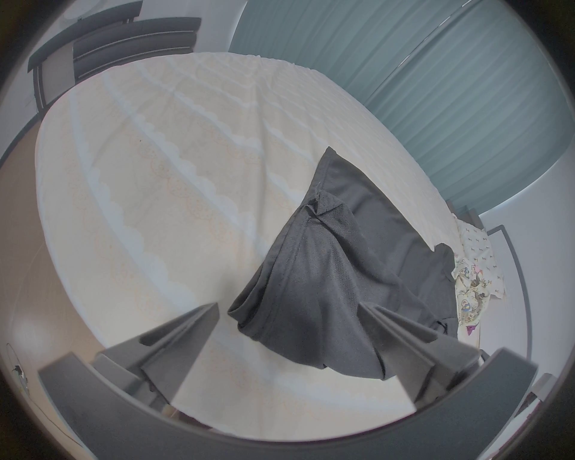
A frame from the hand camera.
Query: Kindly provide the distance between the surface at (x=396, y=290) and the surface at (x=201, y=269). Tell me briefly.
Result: The direct distance between the surface at (x=396, y=290) and the surface at (x=201, y=269) works out to 23.2cm.
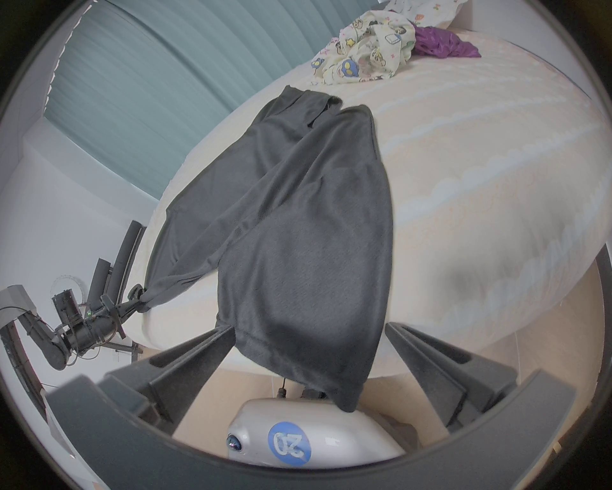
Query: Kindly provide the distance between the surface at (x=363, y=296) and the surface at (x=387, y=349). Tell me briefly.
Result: The direct distance between the surface at (x=363, y=296) and the surface at (x=387, y=349) works out to 3.4cm.
